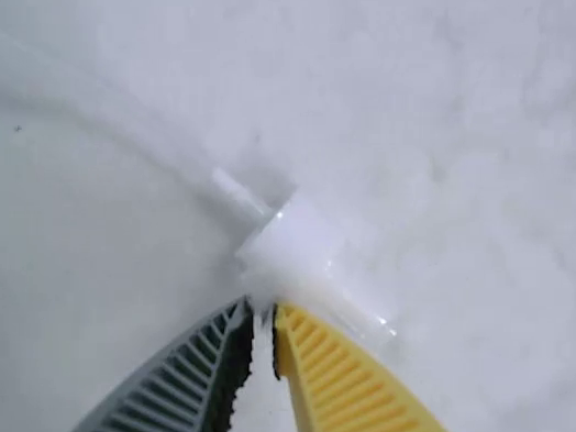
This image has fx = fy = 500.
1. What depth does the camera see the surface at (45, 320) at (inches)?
5.9 inches
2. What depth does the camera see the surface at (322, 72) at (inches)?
5.0 inches
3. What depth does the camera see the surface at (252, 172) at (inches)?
5.3 inches
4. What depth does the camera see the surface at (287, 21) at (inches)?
5.0 inches
